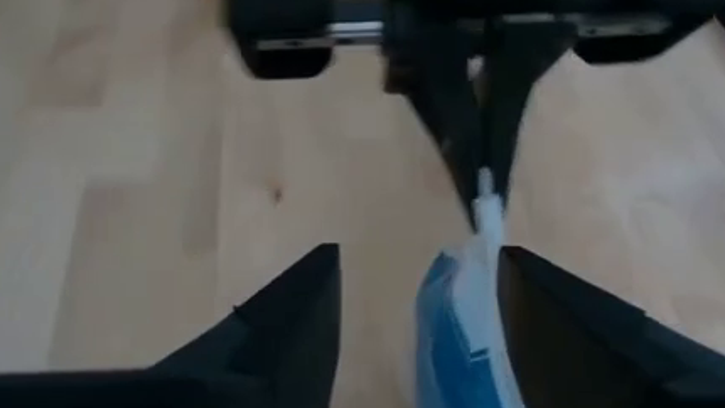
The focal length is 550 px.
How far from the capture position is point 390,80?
0.750 ft

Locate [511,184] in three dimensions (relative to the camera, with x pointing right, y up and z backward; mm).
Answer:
(111, 15, -410)

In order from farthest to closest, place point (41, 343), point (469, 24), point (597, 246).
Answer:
point (597, 246) > point (41, 343) > point (469, 24)

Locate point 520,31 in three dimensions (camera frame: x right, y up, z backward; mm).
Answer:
(59, 64, -200)

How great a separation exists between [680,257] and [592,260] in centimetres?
7.2

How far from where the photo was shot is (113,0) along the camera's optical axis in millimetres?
445

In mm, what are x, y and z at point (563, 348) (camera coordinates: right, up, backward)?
(28, -20, -78)

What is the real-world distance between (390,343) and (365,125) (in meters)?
0.167

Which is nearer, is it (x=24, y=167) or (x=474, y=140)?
(x=474, y=140)

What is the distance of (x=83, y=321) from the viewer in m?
0.308

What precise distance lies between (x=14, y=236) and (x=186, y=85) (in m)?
0.155

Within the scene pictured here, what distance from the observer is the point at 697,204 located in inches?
16.87

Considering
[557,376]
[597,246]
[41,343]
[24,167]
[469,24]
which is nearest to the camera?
[557,376]

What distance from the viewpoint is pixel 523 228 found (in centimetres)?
39.0

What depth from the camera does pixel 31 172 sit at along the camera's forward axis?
1.153 ft

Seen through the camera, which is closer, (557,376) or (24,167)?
(557,376)

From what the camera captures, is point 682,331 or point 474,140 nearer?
point 474,140

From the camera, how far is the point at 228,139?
39.0 centimetres

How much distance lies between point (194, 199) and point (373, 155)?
129 mm

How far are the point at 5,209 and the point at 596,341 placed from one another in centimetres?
36.3

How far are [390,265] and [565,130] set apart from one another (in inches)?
7.94

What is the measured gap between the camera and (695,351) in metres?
0.066

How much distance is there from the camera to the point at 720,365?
6.3 centimetres
